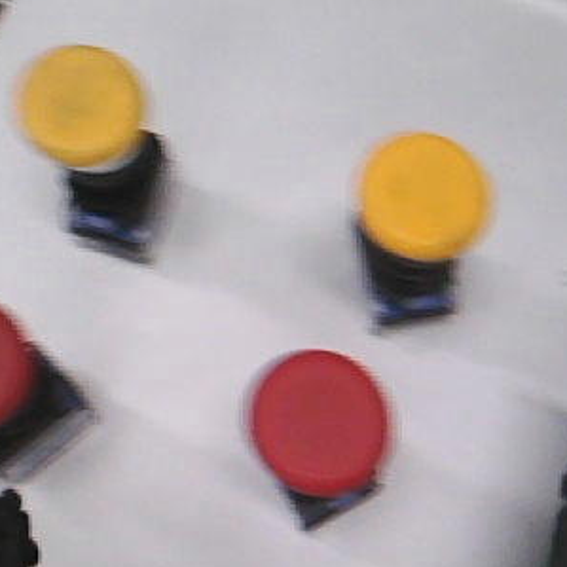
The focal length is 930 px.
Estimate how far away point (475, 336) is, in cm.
32.5
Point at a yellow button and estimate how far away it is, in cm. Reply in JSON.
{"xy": [427, 194], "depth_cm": 26.0}
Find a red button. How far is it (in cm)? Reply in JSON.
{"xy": [321, 421], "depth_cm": 23.9}
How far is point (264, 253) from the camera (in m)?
0.334
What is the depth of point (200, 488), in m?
0.308
